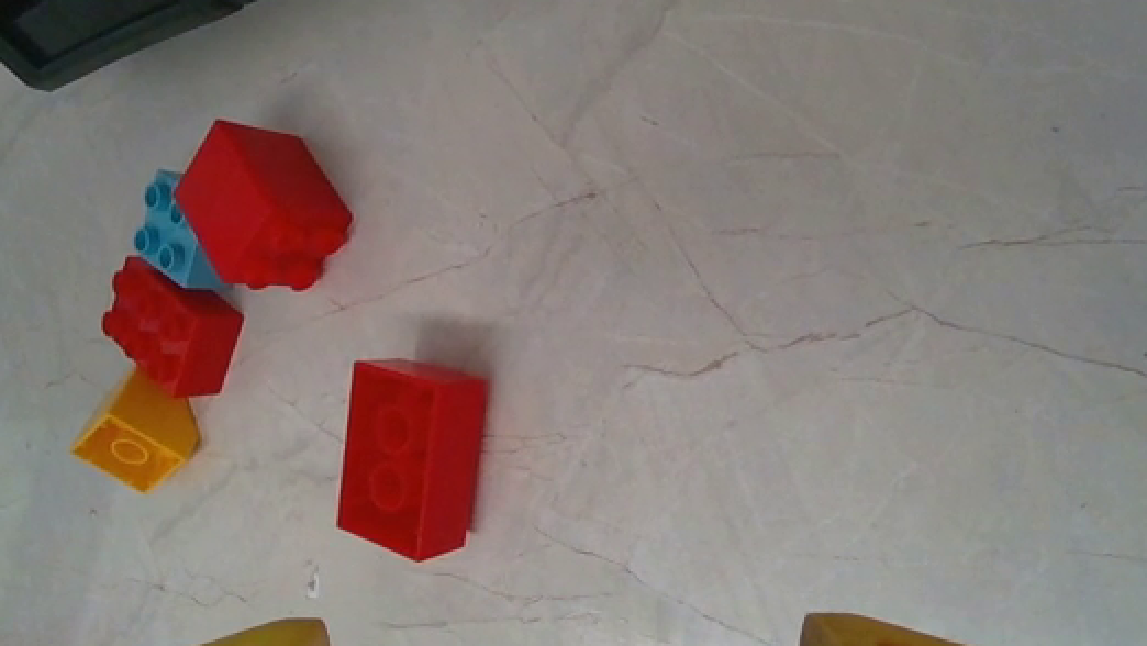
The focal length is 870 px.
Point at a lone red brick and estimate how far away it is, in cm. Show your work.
Location: (409, 455)
Edges: (343, 453), (479, 467)
Span in pixels = sqrt((479 - 343)^2 + (467 - 453)^2) = 137 px
Real span ≈ 3.8 cm
Depth = focal length * real span / span in pixels = 870 * 3.8 / 137 = 24.1 cm
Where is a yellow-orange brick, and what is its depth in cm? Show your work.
Location: (132, 436)
Edges: (105, 407), (180, 465)
Span in pixels = sqrt((180 - 105)^2 + (465 - 407)^2) = 95 px
Real span ≈ 3.3 cm
Depth = focal length * real span / span in pixels = 870 * 3.3 / 95 = 30.2 cm
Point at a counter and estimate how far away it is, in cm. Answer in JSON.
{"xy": [910, 139], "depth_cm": 17.7}
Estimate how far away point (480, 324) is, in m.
0.242
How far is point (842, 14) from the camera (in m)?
0.184
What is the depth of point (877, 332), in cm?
18.1
